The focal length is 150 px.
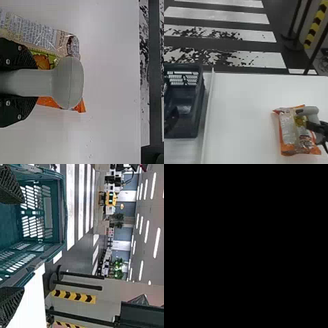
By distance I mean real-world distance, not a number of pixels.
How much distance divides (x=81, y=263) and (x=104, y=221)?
3.96 metres

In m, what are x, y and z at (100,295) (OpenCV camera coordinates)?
(0.328, 0.866, 2.594)

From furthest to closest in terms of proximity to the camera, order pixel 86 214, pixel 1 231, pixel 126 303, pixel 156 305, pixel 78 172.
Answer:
pixel 86 214, pixel 78 172, pixel 156 305, pixel 126 303, pixel 1 231

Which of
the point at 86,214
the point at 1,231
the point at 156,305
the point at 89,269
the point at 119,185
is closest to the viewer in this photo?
the point at 1,231

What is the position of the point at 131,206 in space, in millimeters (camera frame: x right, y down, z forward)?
(4075, -3240, 12228)

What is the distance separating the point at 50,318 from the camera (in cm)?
258.8

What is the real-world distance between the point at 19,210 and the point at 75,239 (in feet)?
11.32

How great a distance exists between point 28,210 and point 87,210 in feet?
15.16

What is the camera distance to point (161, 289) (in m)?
2.81

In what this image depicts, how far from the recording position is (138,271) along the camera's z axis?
9.28 metres

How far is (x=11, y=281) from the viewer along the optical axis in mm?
250

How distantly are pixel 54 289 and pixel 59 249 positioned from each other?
2.42 meters

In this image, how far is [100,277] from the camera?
2.87m

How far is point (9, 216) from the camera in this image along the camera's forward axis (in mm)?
428

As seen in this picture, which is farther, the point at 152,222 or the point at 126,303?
the point at 152,222

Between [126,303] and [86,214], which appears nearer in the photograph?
[126,303]

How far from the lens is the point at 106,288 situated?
2810 millimetres

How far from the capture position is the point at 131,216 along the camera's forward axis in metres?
12.36

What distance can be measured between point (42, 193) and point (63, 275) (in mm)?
2877

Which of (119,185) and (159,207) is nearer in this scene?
(159,207)

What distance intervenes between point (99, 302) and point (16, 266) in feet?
7.85

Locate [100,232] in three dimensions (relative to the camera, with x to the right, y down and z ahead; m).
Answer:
(0.851, -0.636, 6.751)

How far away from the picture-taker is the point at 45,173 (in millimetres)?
305
